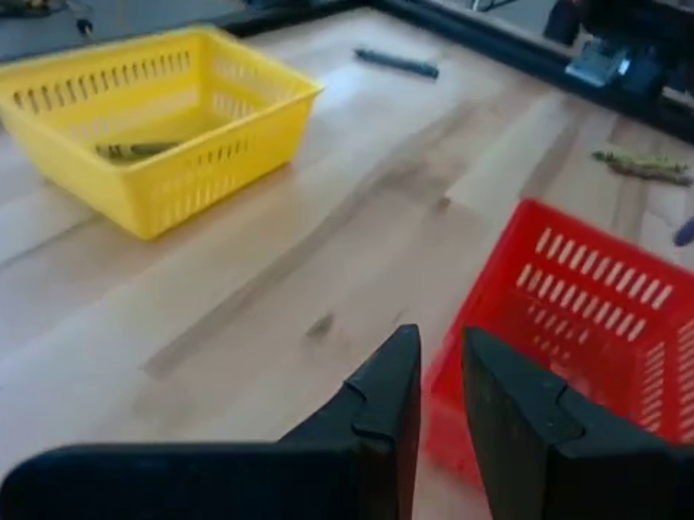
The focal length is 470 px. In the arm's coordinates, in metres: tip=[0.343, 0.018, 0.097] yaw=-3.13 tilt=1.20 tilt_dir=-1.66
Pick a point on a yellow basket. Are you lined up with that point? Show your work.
Yellow basket: pixel (175, 91)
Going straight down, the gripper lands at: (357, 513)
Gap right in the image ≈ -0.153 m
Gap up in the image ≈ 0.255 m
Image right, in the arm's axes = (cos(yaw), sin(yaw)) = (cos(-3.13), sin(-3.13)) = (-1.000, -0.012)
Image up, in the arm's axes = (-sin(yaw), cos(yaw)) = (0.012, -1.000)
Move = gap right × image right + gap up × image up = -0.153 × (-1.000, -0.012) + 0.255 × (0.012, -1.000) = (0.156, -0.253) m
New position = tip + move = (0.343, 0.018) + (0.156, -0.253) = (0.499, -0.235) m
Distance to move = √(0.156² + (-0.253)²) = 0.297 m
Lined up (within 0.02 m)? 0.297 ≥ 0.02, so no
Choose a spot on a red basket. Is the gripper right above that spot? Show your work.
Red basket: pixel (609, 315)
Going straight down, the gripper lands at: (357, 513)
Gap right in the image ≈ 0.134 m
Gap up in the image ≈ 0.110 m
Image right, in the arm's axes = (cos(yaw), sin(yaw)) = (cos(-3.13), sin(-3.13)) = (-1.000, -0.012)
Image up, in the arm's axes = (-sin(yaw), cos(yaw)) = (0.012, -1.000)
Move = gap right × image right + gap up × image up = 0.134 × (-1.000, -0.012) + 0.110 × (0.012, -1.000) = (-0.133, -0.112) m
New position = tip + move = (0.343, 0.018) + (-0.133, -0.112) = (0.210, -0.094) m
Distance to move = √((-0.133)² + (-0.112)²) = 0.174 m
Lined up (within 0.02 m)? 0.174 ≥ 0.02, so no
